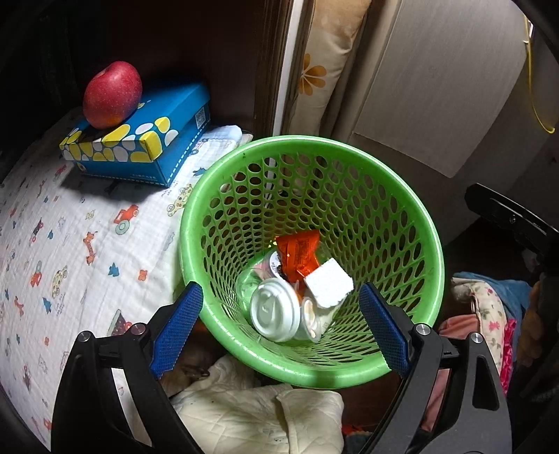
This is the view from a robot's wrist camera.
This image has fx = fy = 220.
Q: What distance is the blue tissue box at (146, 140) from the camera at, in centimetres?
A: Roughly 17.9 cm.
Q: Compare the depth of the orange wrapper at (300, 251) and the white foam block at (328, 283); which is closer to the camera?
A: The white foam block.
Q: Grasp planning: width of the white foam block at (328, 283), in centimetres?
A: Roughly 6.0 cm.
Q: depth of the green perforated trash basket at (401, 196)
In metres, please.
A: Roughly 0.239 m.
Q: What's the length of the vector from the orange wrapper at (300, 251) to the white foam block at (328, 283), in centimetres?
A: Roughly 7.9 cm.
